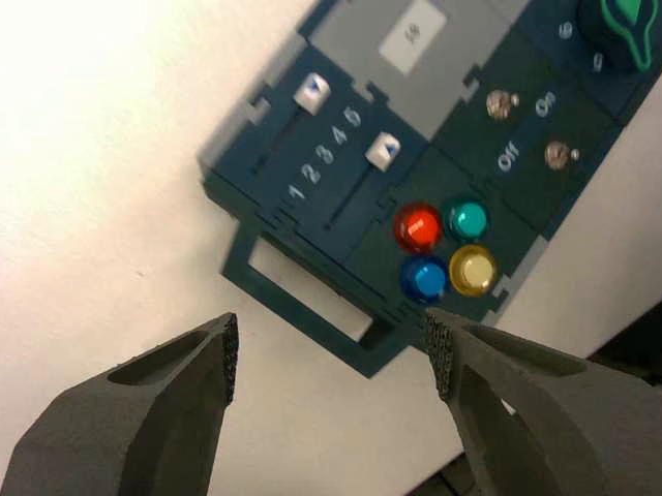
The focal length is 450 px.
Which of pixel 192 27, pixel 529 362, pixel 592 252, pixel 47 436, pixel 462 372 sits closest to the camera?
pixel 47 436

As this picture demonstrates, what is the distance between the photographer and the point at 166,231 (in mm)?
329

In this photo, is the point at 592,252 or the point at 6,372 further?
the point at 592,252

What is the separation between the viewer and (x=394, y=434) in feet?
1.24

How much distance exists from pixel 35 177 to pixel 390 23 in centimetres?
26.5

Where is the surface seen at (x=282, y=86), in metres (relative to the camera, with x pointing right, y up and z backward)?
(-0.030, 0.099, -0.273)

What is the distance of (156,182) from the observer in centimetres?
32.5

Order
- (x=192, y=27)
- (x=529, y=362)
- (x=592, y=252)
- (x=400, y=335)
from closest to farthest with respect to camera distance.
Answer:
(x=529, y=362), (x=400, y=335), (x=192, y=27), (x=592, y=252)

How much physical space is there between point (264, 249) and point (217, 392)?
23.2 centimetres

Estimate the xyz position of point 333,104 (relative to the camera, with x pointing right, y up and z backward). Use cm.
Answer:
(0.1, 8.9, -28.0)

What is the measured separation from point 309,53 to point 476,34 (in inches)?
4.43

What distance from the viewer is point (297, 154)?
10.83 inches

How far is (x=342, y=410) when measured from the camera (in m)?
0.37

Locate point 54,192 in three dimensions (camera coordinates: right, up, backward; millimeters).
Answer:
(-199, 40, -309)

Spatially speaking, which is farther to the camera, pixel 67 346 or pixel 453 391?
pixel 67 346

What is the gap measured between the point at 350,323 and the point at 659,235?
0.29 metres

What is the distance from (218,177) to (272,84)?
6.6cm

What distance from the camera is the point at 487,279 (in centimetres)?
29.4

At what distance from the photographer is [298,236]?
0.28 metres

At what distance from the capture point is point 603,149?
0.32 metres

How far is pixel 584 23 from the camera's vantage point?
0.31 metres

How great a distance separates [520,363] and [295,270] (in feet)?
0.87

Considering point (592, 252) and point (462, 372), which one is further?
point (592, 252)
